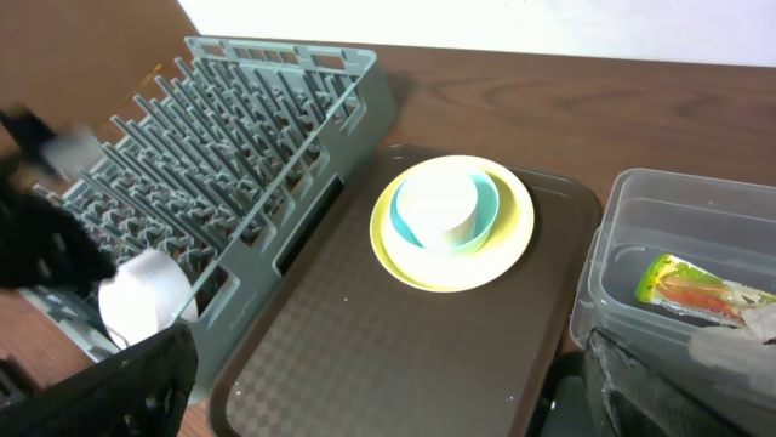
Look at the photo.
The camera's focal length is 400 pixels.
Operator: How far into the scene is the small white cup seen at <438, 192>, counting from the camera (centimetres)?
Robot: 38.1
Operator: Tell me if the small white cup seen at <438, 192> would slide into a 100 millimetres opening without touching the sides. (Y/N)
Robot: Y
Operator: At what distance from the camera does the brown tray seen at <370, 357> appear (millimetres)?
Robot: 398
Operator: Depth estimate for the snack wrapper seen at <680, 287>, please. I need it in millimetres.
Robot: 334
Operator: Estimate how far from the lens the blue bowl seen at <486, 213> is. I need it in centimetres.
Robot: 40.0
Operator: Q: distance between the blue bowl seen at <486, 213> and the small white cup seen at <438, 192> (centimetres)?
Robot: 5.9
